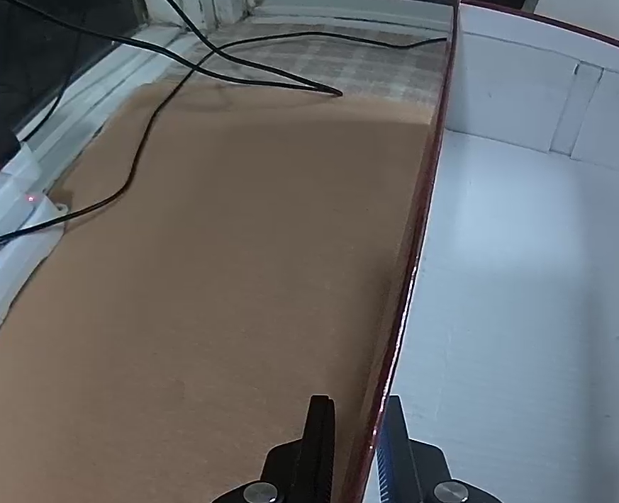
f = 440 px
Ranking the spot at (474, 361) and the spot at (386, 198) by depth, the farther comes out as the spot at (386, 198).
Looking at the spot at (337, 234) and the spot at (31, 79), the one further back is the spot at (31, 79).
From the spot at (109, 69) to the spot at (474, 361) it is 41.4 cm.
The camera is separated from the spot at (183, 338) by 21.1 cm.
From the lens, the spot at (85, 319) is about 22.4 cm away.
